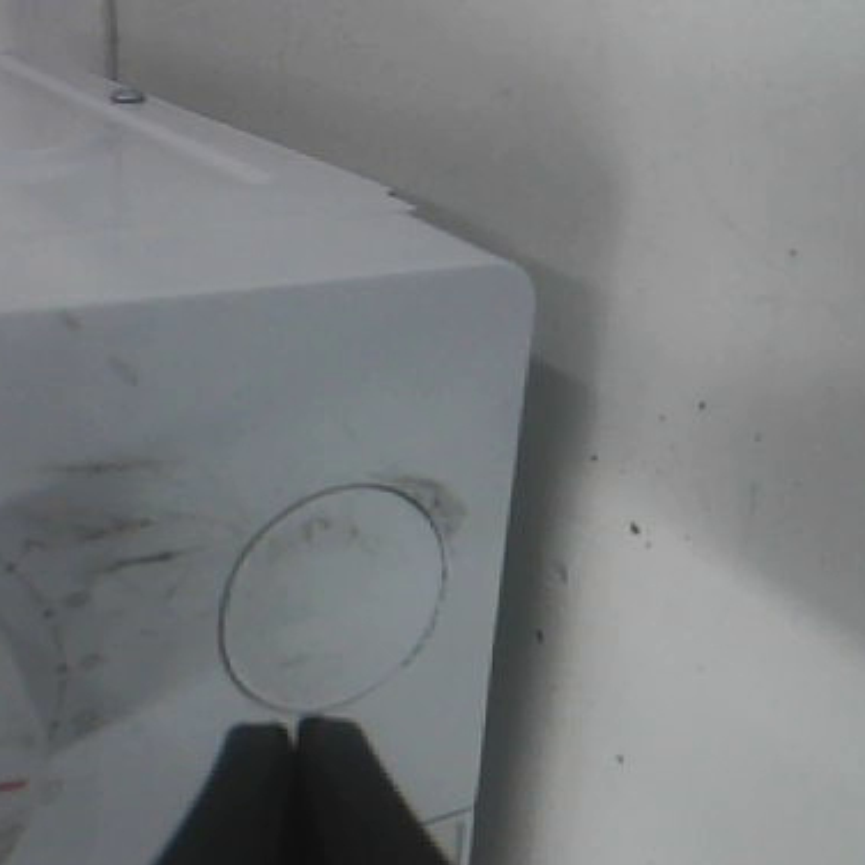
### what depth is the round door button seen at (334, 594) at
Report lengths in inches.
about 6.3 inches

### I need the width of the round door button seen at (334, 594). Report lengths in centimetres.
about 3.6 centimetres

